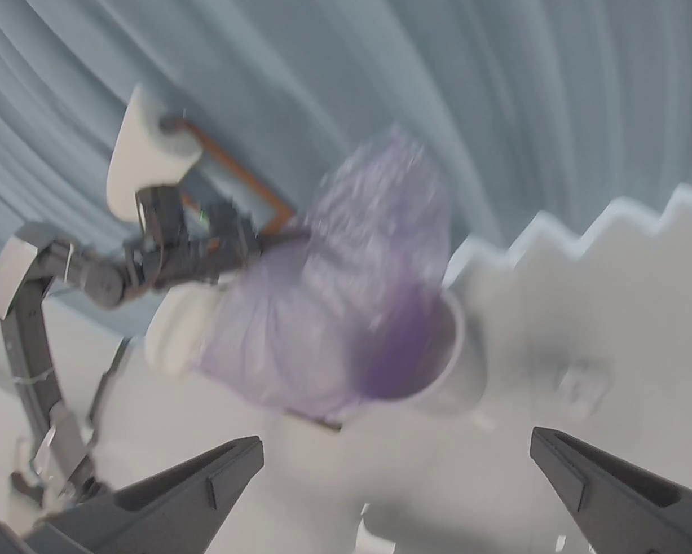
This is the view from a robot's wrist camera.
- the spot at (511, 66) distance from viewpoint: 36.6 centimeters
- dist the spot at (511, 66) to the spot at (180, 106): 60.4 centimeters
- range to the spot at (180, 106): 50.9 centimeters
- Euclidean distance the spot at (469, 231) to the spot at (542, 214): 19.1 centimeters
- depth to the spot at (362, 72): 46.6 centimeters
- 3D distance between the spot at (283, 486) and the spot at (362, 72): 97.9 centimeters
